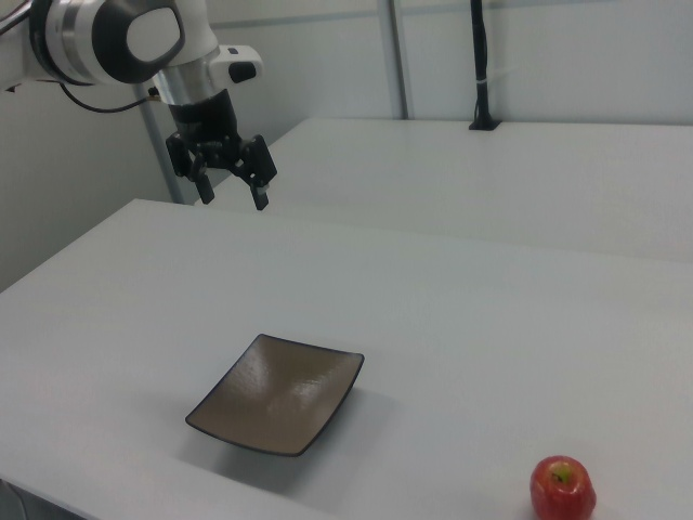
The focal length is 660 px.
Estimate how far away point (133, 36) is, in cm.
65.8
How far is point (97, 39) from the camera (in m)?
0.646
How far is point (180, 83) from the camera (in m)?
0.762
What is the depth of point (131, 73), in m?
0.675
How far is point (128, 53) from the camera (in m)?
0.660
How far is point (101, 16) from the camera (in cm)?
64.3
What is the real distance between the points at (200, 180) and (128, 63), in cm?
26.1
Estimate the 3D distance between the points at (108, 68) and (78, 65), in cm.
3.9
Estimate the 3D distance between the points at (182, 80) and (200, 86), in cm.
2.2
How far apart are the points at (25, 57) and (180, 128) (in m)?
0.187
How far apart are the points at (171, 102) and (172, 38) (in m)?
0.101
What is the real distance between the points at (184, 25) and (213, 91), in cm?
8.3
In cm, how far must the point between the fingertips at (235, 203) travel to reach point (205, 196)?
4.5
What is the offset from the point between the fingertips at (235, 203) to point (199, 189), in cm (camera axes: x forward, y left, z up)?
-0.4, 4.9, 1.9
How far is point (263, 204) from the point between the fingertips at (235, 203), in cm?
5.5
